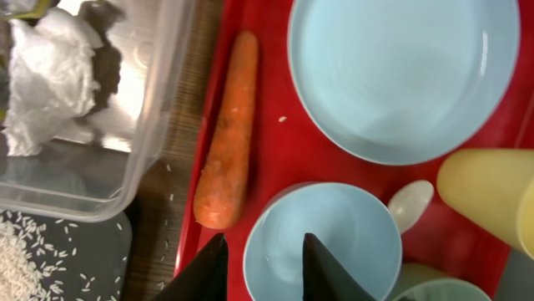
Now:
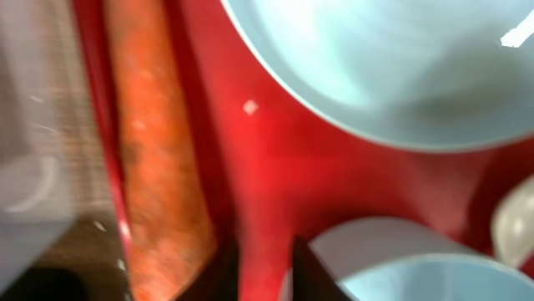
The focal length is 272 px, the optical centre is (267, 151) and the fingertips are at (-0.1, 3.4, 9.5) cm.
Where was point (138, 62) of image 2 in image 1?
[243, 81]
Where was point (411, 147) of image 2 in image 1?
[358, 156]
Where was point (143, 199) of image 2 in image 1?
[225, 148]
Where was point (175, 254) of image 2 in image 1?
[232, 181]
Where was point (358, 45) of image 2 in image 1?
[343, 103]
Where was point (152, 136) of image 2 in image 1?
[239, 118]
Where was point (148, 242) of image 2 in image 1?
[220, 171]
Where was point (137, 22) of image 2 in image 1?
[247, 63]
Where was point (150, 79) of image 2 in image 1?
[247, 91]
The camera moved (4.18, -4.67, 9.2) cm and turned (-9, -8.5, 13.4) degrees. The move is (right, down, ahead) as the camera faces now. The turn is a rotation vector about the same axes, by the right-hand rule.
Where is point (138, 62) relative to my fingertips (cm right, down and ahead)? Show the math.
Same point in image 1: (243, 81)
Lens distortion: small
Without the rotation = (243, 81) rotated by (9, 8.5, -13.4) degrees = (261, 37)
Parallax in x = 261 - 138 = 123 px
Pixels from centre = 261 - 267 = -6 px
Depth = (focal length × move right - pixels from centre × move ahead) / parallax = (272 × 4.18 - (-6) × 9.2) / 123 = (1136.96 - (-55.2)) / 123 = 1192.16 / 123 = 9.7 cm
Right of the camera = (x - centre x) × depth / focal length = (138 - 267) × 9.7 / 272 = -4.6 cm
Down from the camera = (y - centre y) × depth / focal length = (62 - 151) × 9.7 / 272 = -3.2 cm
From the fingertips = (right, down, depth) - fingertips = (-4.6, -3.2, 9.7) - (-0.1, 3.4, 9.5) = (-4.5, -6.6, 0.2) cm
Would closing now pinch that exact spot? no
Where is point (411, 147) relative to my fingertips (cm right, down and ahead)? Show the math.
Same point in image 1: (358, 156)
Lens distortion: small
Without the rotation = (358, 156) rotated by (9, 8.5, -13.4) degrees = (401, 84)
Parallax in y = 84 - 147 = -63 px
Pixels from centre = 84 - 151 = -67 px
Depth = (focal length × move down - pixels from centre × move ahead) / parallax = (272 × (-4.67) - (-67) × 9.2) / (-63) = (-1270.24 - (-616.4)) / (-63) = -653.84 / (-63) = 10.4 cm
Right of the camera = (x - centre x) × depth / focal length = (411 - 267) × 10.4 / 272 = 5.5 cm
Down from the camera = (y - centre y) × depth / focal length = (147 - 151) × 10.4 / 272 = -0.2 cm
From the fingertips = (right, down, depth) - fingertips = (5.5, -0.2, 10.4) - (-0.1, 3.4, 9.5) = (5.6, -3.6, 0.9) cm
Would closing now pinch that exact spot? no
